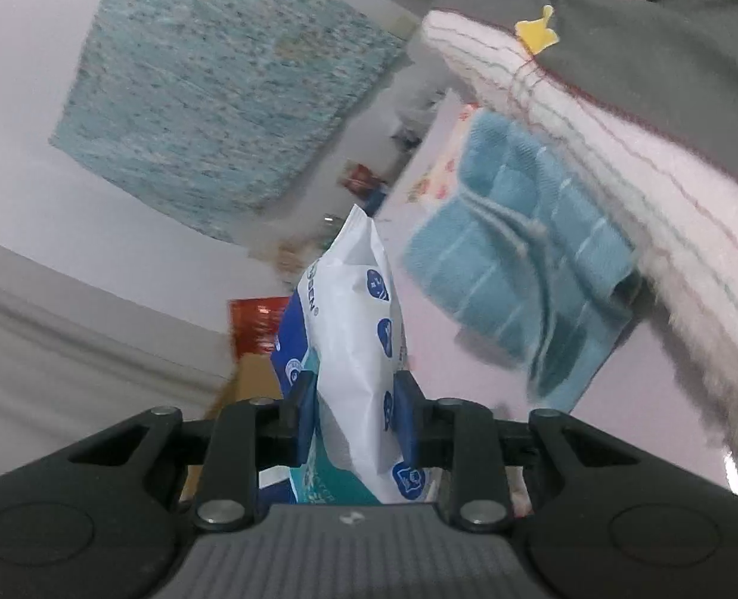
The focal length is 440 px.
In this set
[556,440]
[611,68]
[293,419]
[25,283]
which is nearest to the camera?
[556,440]

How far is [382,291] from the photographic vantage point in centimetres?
15.1

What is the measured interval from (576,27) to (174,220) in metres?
2.062

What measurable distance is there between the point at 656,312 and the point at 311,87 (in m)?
1.692

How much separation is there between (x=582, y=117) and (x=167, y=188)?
1977 mm

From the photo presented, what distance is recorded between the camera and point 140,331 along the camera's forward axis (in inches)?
64.86

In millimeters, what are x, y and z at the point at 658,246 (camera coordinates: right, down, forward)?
(116, -19, 151)

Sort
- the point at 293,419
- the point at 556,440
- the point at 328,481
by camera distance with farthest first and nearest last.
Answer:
the point at 328,481 > the point at 293,419 > the point at 556,440

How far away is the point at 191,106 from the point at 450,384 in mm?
1723

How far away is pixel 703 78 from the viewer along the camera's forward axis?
5.82 inches

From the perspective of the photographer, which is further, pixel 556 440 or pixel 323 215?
pixel 323 215

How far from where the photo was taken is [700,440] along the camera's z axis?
0.497ft

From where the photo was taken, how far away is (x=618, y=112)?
178mm

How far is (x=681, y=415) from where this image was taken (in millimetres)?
165

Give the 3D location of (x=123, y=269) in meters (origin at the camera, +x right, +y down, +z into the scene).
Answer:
(-1.003, -0.112, 1.639)

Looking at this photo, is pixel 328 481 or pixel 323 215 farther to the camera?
pixel 323 215

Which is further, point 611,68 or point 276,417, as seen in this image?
point 611,68

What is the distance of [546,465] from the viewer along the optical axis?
72mm

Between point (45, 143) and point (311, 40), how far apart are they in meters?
1.314

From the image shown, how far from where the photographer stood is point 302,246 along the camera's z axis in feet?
6.831

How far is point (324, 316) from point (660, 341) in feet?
0.539

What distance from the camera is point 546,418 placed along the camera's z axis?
0.090 m

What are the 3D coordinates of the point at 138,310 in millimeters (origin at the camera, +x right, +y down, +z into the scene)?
(-893, 51, 1581)
